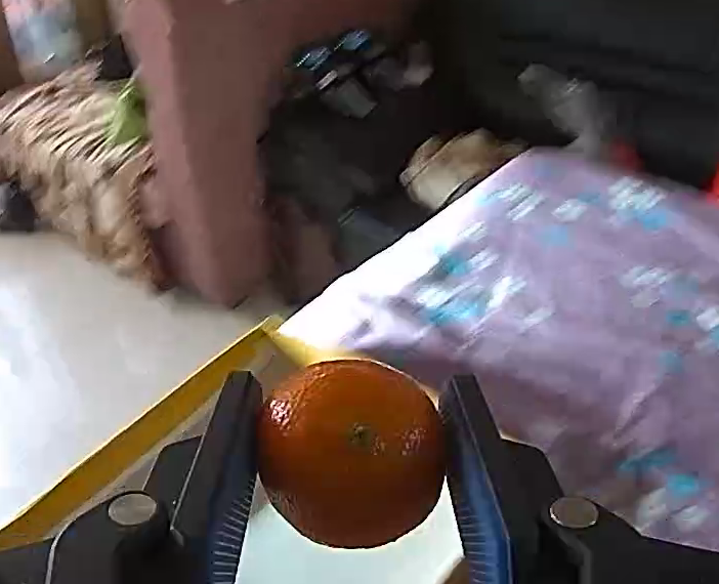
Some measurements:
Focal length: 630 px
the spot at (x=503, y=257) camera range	0.59 metres.
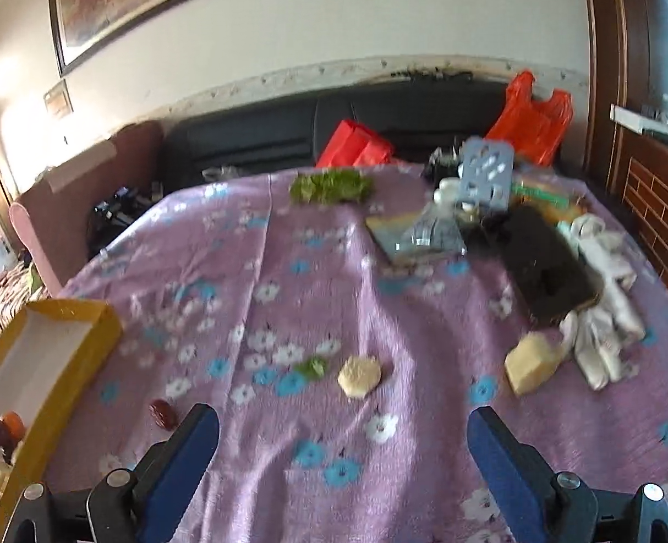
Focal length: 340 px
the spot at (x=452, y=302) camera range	0.29 metres.
